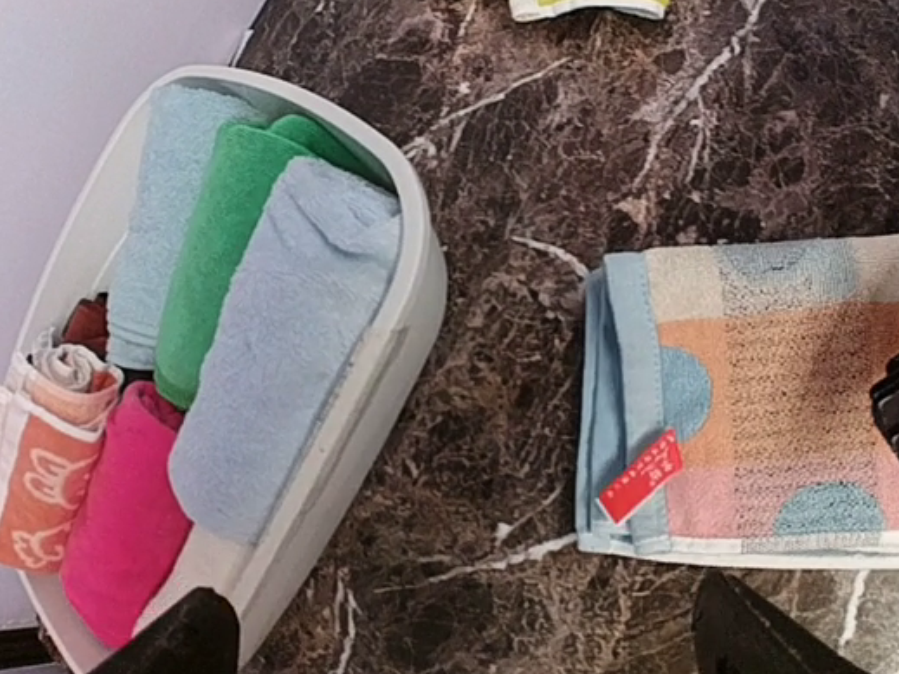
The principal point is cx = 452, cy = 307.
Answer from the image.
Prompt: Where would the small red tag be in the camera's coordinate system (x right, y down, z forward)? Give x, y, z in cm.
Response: (8.1, 5.9, 21.6)

